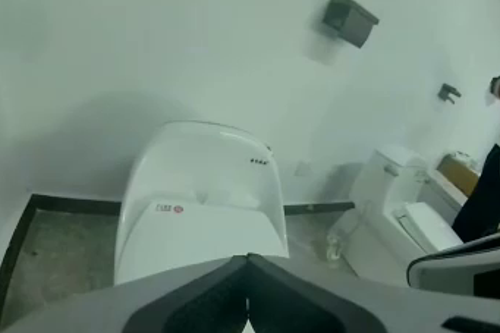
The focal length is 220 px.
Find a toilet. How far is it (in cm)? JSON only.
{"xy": [201, 211], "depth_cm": 51.3}
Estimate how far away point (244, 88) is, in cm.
78.4
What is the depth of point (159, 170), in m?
0.512
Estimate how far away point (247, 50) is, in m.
0.713
